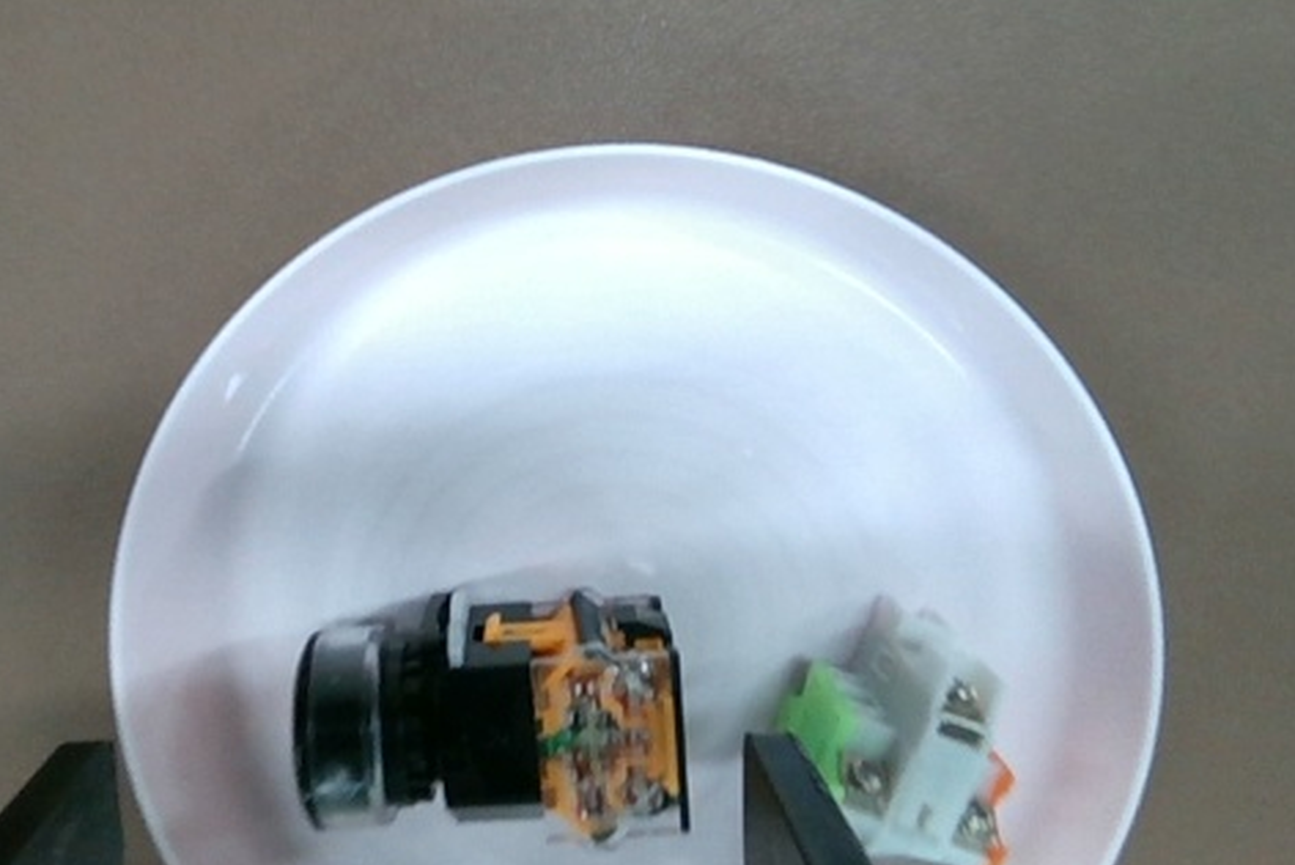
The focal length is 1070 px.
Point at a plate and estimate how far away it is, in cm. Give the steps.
Pixel: (687, 377)
Edges: (113, 584), (1156, 584)
Size in pixels = 1156 - 113 = 1043 px
Actual size: about 18.4 cm
Distance = focal length * actual size / size in pixels = 1070 * 18.4 / 1043 = 18.9 cm
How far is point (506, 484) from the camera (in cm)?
20.1
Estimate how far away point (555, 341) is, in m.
0.196
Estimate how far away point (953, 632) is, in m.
0.178
